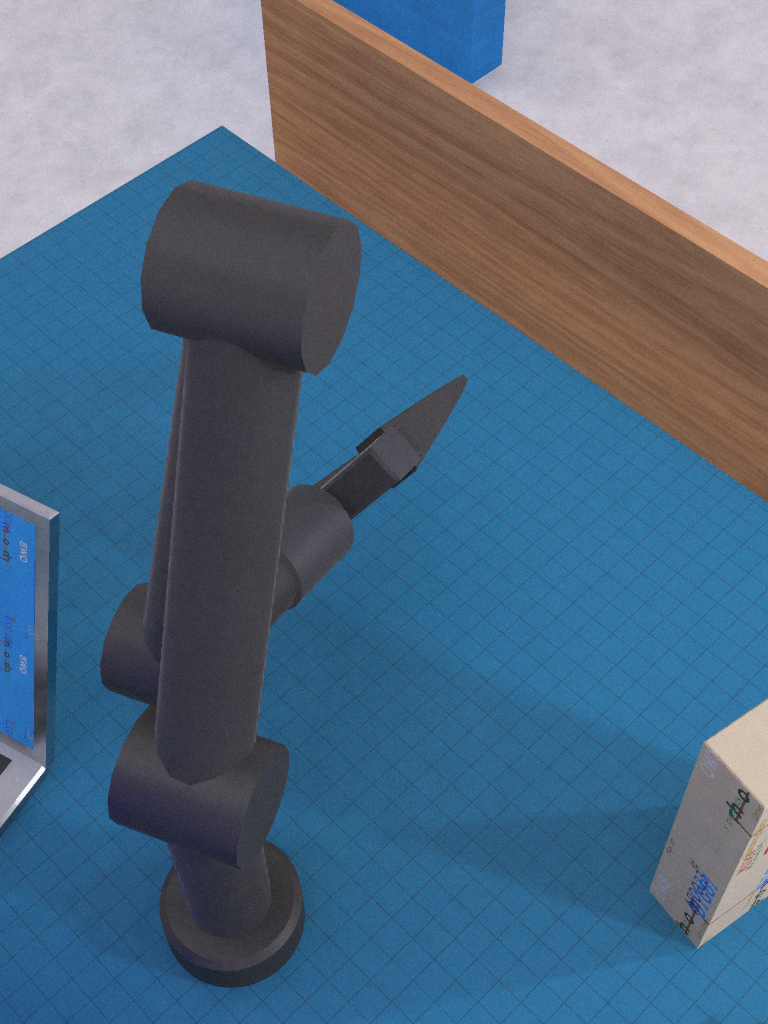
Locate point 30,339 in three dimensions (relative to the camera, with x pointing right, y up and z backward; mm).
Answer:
(-263, 129, -1055)

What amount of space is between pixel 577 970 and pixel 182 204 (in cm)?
47.8

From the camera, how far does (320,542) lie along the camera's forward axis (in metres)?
0.775

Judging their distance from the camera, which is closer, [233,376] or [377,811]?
[233,376]

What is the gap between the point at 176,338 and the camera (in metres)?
1.054

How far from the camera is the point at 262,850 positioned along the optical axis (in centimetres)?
71.4

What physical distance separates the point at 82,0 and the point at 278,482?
2373 millimetres

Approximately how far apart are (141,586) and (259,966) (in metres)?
0.211

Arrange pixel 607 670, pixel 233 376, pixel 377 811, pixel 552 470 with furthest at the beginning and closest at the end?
pixel 552 470
pixel 607 670
pixel 377 811
pixel 233 376

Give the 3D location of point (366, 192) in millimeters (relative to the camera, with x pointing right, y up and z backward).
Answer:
(-15, 275, -1217)

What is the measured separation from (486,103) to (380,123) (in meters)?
0.124

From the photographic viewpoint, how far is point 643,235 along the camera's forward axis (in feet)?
3.245

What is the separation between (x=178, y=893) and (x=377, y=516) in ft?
0.979

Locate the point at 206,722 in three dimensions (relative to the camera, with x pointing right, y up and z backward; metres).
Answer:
(-0.076, -0.090, -0.605)

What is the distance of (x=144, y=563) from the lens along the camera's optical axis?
933 mm

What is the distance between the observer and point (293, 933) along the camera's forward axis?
756mm

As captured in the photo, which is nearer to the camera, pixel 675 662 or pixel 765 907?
pixel 765 907

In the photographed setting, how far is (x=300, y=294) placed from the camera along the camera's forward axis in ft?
1.625

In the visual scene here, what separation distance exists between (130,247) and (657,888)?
25.04 inches

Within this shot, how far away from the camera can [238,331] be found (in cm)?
51.0

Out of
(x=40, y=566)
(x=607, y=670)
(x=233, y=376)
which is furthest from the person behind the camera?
(x=607, y=670)

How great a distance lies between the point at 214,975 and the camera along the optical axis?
74.8cm
